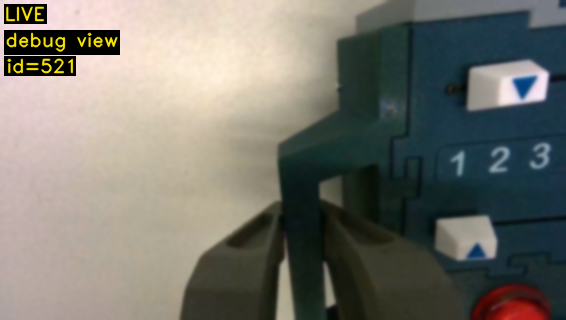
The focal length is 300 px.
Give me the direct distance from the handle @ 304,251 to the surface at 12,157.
Approx. 8.2 inches.

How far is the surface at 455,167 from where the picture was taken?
Approx. 4.6 inches.

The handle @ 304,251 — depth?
Approx. 4.6 inches.

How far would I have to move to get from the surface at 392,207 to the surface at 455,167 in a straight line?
Approx. 1.1 inches.

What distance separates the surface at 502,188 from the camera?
Approx. 4.7 inches.

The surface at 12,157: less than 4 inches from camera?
No.

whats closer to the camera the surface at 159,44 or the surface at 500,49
The surface at 500,49.

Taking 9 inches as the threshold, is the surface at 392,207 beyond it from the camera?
No.

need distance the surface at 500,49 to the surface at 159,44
Approx. 6.6 inches.

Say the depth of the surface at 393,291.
Approx. 2.7 inches.

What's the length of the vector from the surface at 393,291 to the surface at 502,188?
Approx. 3.2 inches.

